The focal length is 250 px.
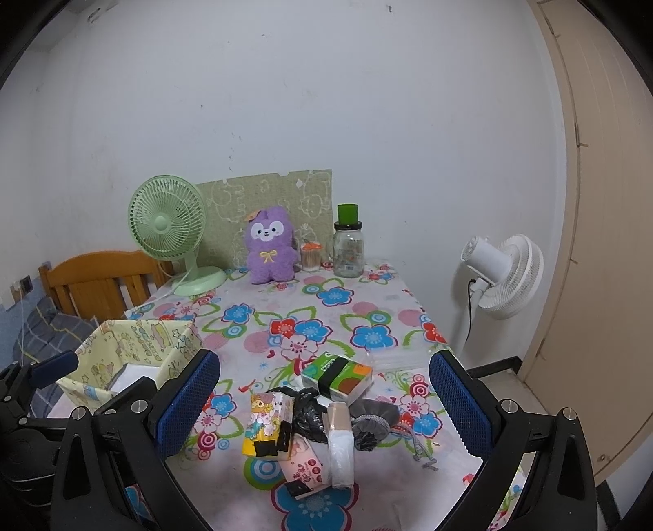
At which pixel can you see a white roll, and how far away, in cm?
(340, 449), 20.6 cm

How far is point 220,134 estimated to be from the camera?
61.3 centimetres

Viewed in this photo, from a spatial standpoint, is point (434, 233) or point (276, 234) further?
point (434, 233)

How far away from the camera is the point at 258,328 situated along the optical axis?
46.2 centimetres

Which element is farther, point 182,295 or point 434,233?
point 434,233

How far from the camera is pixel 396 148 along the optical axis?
2.165 feet

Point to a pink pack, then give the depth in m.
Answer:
(304, 467), 0.205 m

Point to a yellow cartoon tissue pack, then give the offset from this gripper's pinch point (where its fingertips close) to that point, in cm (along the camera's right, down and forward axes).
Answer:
(267, 425), offset (-6.0, 11.4, 9.6)

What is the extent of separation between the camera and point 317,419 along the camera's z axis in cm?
24.3

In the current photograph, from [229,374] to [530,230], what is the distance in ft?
3.763

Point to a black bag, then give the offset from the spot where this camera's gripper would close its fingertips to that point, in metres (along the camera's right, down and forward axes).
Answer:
(304, 413), offset (-0.023, 0.111, 0.121)

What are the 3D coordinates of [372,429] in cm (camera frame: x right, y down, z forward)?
(5.0, 15.6, 22.5)

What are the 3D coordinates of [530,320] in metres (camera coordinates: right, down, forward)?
(1.065, 0.207, 0.966)

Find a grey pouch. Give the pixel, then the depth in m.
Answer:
(374, 418), 0.232 m

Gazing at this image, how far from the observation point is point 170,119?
22.32 inches

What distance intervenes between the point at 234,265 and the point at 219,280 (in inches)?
4.74

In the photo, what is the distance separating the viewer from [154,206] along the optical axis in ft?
1.552

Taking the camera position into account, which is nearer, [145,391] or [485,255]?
[145,391]

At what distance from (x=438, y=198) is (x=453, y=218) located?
92mm

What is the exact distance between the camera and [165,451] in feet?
0.180

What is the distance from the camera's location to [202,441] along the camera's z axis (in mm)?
233

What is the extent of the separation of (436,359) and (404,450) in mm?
195
